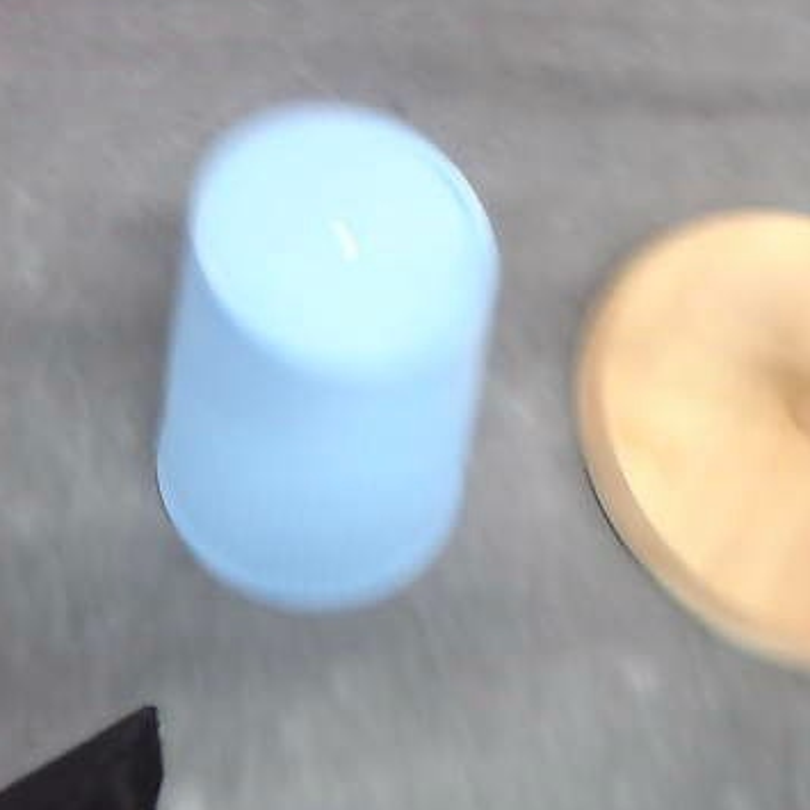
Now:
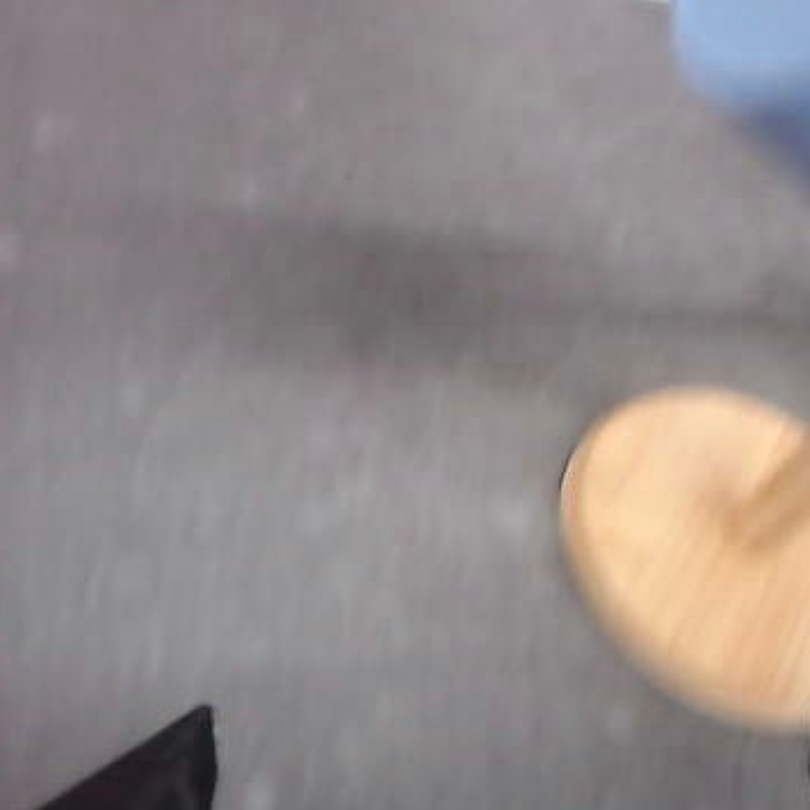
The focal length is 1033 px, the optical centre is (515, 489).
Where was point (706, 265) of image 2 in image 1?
[787, 26]
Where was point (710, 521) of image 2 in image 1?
[771, 405]
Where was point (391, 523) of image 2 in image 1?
hidden
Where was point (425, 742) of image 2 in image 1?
[391, 721]
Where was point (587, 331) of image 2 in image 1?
[621, 135]
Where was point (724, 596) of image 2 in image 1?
[783, 509]
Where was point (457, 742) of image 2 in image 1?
[432, 718]
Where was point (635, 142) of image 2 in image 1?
out of view
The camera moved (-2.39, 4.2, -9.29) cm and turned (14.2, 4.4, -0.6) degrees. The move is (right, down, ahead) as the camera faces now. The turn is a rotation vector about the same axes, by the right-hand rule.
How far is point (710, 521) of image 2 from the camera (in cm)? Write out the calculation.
Same point in image 1: (771, 405)
Lens distortion: small
With the camera's turn undone = (771, 405) rotated by (-14.2, -4.4, 0.6) degrees = (690, 665)
Disparity in y = 665 − 521 = 144 px
Pixels from centre = 665 − 489 = 176 px
Depth = (focal length × move down − pixels from centre × move ahead) / disparity = (1033 × 4.2 − 176 × (-9.29)) / 144 = (4338.6 − (-1635.04)) / 144 = 5973.64 / 144 = 41.5 cm
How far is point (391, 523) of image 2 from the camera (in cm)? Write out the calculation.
Same point in image 1: hidden, so can't triangulate
Depth ≈ 38.2 cm
